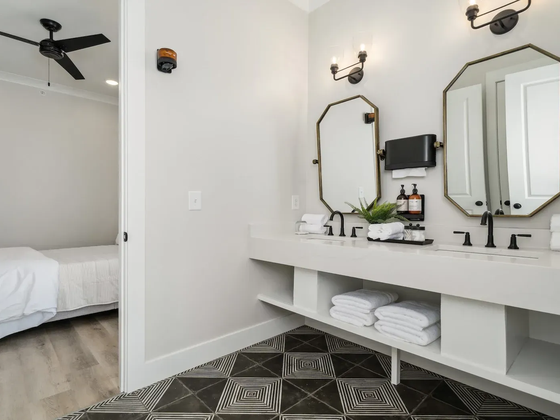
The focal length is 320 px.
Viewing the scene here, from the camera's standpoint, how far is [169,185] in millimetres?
1892

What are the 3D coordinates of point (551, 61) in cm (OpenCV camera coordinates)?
(130, -71, 146)

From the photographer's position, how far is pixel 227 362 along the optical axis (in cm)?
205

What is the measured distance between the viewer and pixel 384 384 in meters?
1.75

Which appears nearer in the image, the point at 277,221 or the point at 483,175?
the point at 483,175

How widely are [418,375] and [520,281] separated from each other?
1.03 metres

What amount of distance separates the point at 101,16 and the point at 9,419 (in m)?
2.92

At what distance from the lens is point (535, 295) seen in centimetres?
107

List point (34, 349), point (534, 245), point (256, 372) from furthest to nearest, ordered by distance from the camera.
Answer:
point (34, 349)
point (256, 372)
point (534, 245)

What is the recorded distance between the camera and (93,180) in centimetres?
474

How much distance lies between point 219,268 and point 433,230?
4.57 ft

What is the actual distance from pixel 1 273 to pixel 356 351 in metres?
2.76

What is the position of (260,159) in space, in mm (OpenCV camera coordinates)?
(-141, -375, 2381)

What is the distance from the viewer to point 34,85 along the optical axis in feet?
13.9

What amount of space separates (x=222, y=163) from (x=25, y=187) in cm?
349

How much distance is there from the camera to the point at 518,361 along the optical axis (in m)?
1.30

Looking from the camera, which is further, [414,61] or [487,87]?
[414,61]

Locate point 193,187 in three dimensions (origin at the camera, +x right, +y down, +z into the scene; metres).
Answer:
(-0.54, -0.14, 2.00)

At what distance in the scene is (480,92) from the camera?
1687 millimetres

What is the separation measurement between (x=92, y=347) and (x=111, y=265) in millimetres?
855

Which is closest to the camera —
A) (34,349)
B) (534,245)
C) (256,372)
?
(534,245)

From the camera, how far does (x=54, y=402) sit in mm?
1700

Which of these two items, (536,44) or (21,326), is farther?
(21,326)
